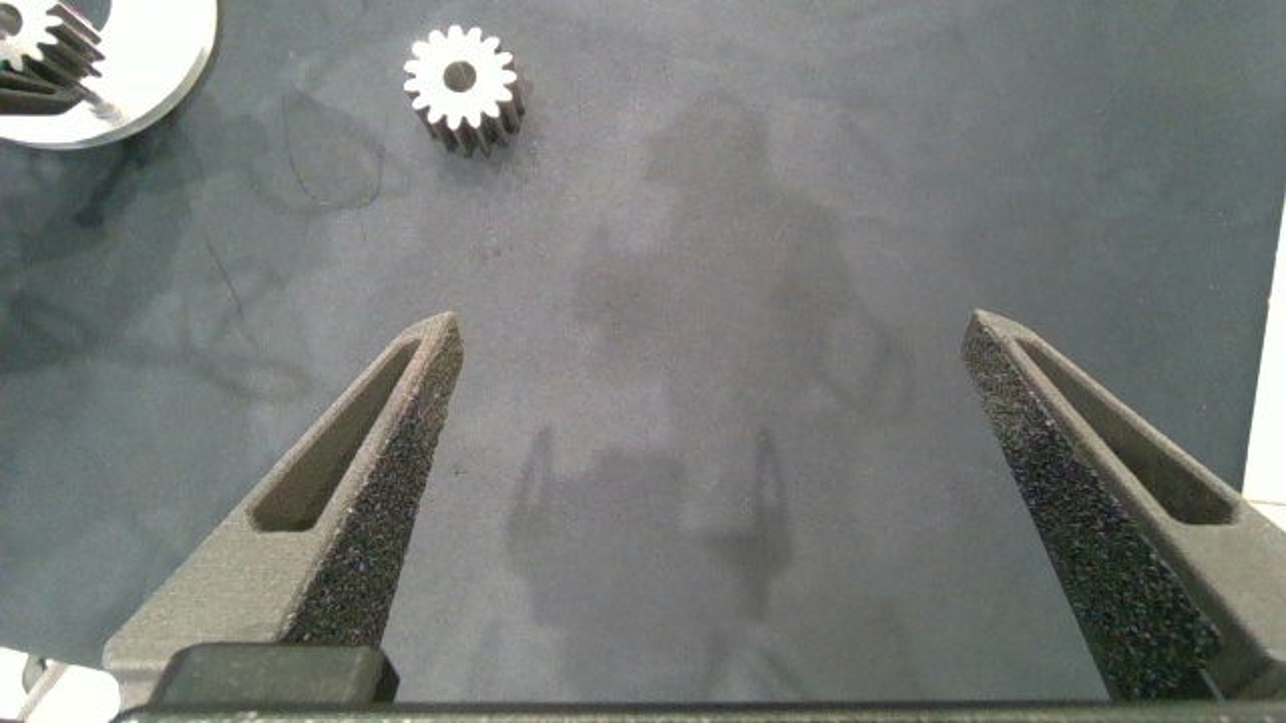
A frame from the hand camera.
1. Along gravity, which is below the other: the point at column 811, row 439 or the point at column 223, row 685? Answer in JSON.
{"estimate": "point at column 811, row 439"}
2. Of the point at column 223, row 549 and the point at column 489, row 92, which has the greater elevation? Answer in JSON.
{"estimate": "point at column 223, row 549"}
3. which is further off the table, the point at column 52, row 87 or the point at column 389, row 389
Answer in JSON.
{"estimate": "point at column 389, row 389"}
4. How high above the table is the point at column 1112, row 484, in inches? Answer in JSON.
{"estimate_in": 9.0}
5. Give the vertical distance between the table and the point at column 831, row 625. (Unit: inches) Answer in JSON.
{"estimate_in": 0.0}
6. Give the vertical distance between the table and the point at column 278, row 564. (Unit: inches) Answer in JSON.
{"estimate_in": 9.2}
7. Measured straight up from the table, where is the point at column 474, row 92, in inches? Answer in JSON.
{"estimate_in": 1.1}
